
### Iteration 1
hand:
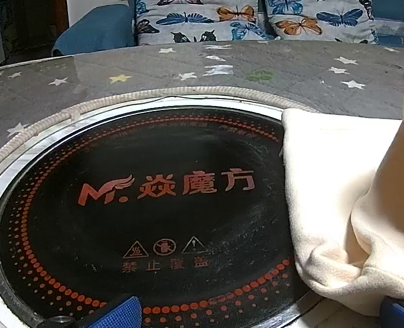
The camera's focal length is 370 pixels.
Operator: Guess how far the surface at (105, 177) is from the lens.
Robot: Roughly 25.2 cm.
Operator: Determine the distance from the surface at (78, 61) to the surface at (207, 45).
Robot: Roughly 17.9 cm.
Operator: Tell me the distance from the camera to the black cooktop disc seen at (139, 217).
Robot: Roughly 21.4 cm.
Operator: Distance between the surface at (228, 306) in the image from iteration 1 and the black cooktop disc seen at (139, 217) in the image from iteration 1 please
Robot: Roughly 8.1 cm.

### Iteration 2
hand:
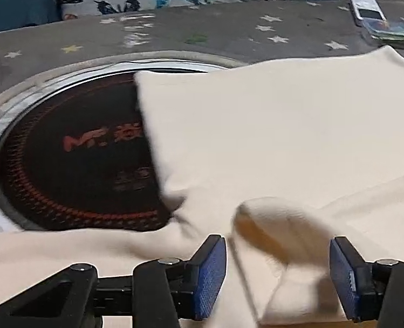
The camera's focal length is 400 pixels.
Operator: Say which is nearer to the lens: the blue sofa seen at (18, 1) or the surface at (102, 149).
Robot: The surface at (102, 149).
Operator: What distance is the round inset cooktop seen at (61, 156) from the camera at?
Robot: Roughly 29.2 cm.
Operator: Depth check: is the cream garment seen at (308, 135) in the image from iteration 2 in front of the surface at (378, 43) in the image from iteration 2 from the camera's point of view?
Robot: Yes.
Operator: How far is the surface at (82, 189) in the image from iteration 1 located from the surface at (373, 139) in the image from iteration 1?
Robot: Roughly 21.1 cm.

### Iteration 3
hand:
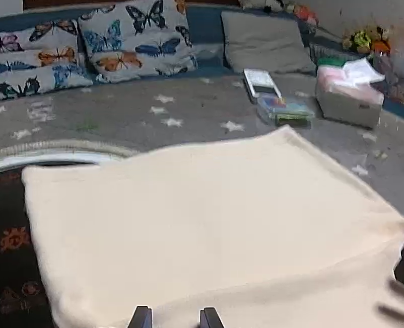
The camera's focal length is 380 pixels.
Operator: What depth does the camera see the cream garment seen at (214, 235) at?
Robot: Roughly 25.6 cm.
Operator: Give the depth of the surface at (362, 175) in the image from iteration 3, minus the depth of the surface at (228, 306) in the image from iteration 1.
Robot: 21.8 cm.

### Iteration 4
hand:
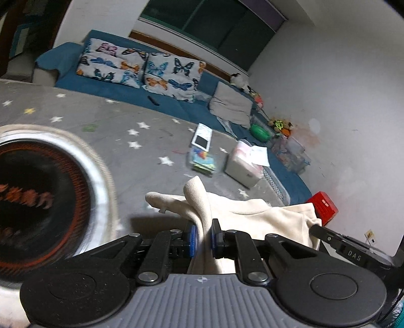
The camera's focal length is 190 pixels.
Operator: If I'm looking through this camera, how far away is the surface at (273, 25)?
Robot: Roughly 227.5 cm.
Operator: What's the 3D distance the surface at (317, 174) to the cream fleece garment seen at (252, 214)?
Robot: Roughly 208.1 cm.
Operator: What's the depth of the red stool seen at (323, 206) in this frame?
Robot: Roughly 149.6 cm.
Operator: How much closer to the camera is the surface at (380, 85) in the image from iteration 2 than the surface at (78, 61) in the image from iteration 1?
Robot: 13.3 cm.
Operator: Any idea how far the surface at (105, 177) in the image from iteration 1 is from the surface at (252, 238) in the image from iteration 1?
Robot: Roughly 11.5 cm.
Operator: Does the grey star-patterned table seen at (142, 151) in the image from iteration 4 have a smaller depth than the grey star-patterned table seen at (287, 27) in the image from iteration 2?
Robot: Yes.
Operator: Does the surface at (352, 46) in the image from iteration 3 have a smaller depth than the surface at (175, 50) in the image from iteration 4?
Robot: No.
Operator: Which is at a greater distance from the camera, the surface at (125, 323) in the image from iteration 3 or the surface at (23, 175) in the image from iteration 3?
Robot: The surface at (23, 175) in the image from iteration 3.
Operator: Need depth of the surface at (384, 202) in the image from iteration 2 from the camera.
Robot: Roughly 22.0 cm.
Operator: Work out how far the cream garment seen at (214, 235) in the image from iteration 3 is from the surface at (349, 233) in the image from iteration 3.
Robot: Roughly 10.5 cm.
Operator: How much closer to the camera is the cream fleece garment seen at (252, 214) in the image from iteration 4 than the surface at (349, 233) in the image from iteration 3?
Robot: 4.8 cm.
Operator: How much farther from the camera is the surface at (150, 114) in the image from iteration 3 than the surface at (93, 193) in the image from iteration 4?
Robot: 23.7 cm.
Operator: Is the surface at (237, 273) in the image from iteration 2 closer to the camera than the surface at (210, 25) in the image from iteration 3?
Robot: Yes.
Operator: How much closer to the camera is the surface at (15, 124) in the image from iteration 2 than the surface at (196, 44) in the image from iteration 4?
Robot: 177.5 cm.
